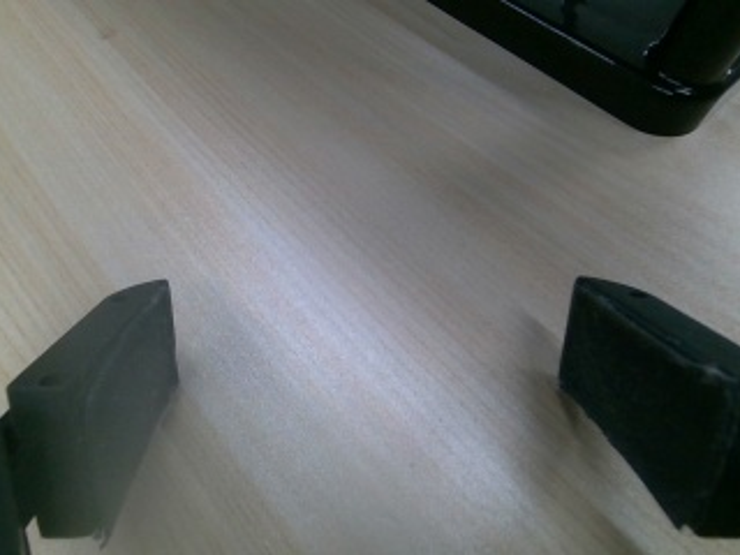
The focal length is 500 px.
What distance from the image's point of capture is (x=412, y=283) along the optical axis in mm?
114

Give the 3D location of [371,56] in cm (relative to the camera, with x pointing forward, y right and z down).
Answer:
(15.0, 0.0, -6.6)

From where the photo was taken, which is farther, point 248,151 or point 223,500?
point 248,151

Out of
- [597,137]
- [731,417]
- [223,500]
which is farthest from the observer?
[597,137]

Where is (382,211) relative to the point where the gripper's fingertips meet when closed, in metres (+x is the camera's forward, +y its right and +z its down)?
(0.011, 0.005, -0.022)

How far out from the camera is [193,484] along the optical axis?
0.09 metres

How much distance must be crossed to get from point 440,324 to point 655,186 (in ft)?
0.22

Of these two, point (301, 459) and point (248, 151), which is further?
point (248, 151)

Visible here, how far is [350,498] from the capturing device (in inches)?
3.62

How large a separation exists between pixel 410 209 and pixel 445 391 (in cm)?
4.5

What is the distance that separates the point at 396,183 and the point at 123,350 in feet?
0.26

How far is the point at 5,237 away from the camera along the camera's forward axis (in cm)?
11.3

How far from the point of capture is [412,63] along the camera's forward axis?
0.491 ft

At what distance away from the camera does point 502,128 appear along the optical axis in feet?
0.46

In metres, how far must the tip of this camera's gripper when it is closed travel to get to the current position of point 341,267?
0.01

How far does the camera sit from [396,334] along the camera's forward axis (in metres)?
0.11

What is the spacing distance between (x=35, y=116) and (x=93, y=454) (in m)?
0.12

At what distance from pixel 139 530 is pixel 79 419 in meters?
0.04

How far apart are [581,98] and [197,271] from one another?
11.5 cm

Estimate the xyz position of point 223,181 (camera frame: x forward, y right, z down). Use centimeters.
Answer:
(12.5, -3.8, -2.4)

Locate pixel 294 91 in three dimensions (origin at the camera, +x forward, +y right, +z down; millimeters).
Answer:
(142, -22, -53)

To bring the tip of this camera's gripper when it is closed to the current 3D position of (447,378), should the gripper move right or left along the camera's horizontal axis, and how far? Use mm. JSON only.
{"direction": "right", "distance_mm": 17}

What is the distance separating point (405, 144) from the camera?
0.13m

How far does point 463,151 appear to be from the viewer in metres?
0.13

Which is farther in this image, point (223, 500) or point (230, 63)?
point (230, 63)

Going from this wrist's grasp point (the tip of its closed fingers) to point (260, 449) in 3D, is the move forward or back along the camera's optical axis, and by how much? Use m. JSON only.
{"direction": "back", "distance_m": 0.018}

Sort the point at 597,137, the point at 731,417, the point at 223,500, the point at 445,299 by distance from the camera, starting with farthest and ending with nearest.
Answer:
the point at 597,137 → the point at 445,299 → the point at 223,500 → the point at 731,417
